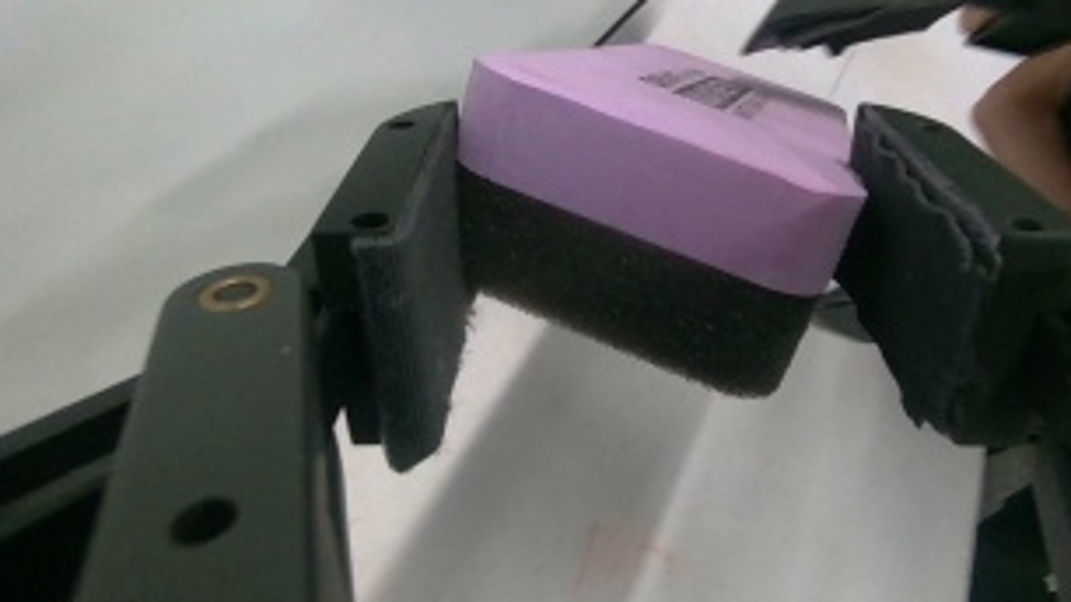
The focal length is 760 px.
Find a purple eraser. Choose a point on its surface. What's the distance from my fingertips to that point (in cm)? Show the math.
Where the fingertips would meet: pixel (642, 202), depth ≈ 10.8 cm
Purple eraser: pixel (673, 148), depth ≈ 9.7 cm
Ahead = object depth - fingertip depth = 9.7 - 10.8 = -1.1 cm
Right of the fingertips ≈ 0.4 cm
Down from the fingertips ≈ -0.6 cm
Straight-line distance = √(ahead² + right² + down²) = √((-1.1)² + 0.4² + (-0.6)²) = 1.3 cm
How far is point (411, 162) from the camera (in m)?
0.094
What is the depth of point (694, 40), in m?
0.331
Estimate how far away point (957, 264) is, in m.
0.083
